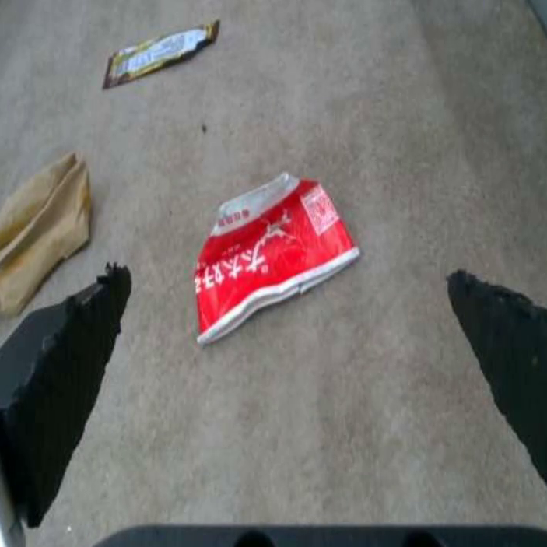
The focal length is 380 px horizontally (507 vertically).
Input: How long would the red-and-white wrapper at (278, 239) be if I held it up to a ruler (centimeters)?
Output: 15.3 cm.
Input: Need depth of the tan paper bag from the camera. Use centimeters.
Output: 47.5 cm.
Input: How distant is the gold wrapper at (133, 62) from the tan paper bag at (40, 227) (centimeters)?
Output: 30.1 cm.
